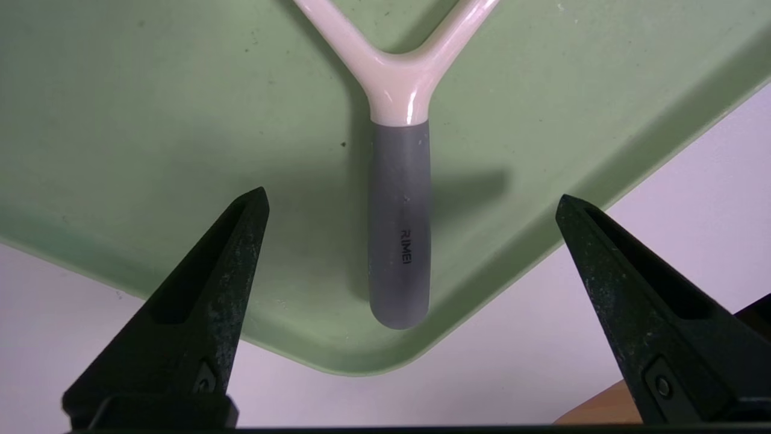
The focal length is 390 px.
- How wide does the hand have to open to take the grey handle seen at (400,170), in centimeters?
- Roughly 2.0 centimeters.
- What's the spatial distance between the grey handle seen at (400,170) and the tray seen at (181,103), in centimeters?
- Roughly 6.8 centimeters.
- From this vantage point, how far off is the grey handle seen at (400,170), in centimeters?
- Roughly 11.3 centimeters.
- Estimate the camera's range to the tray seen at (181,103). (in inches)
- Roughly 4.5 inches.
